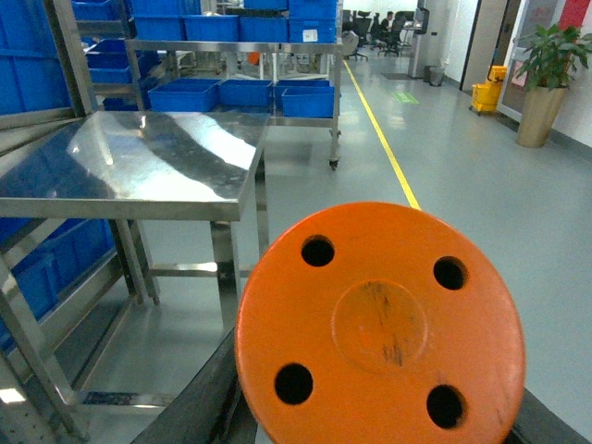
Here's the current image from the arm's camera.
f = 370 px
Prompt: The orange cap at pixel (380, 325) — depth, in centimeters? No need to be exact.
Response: 7 centimeters

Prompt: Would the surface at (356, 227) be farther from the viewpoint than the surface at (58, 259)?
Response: no

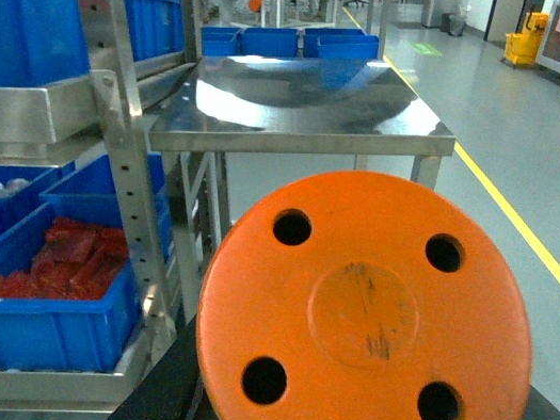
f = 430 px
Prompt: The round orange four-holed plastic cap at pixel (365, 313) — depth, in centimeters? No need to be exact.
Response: 7 centimeters

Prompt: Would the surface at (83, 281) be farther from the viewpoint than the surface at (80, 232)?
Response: no

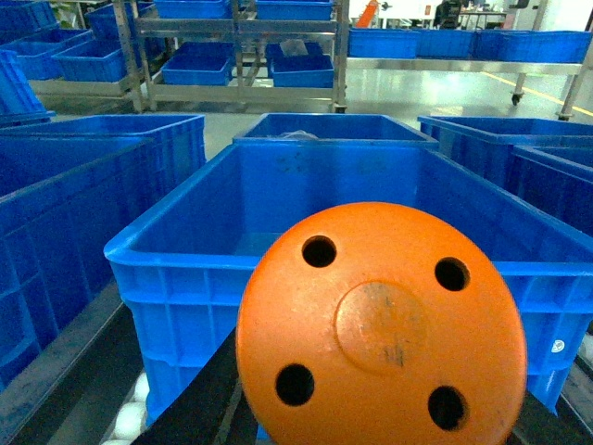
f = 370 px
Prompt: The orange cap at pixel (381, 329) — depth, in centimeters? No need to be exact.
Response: 7 centimeters

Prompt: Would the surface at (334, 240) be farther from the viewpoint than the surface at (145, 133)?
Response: no

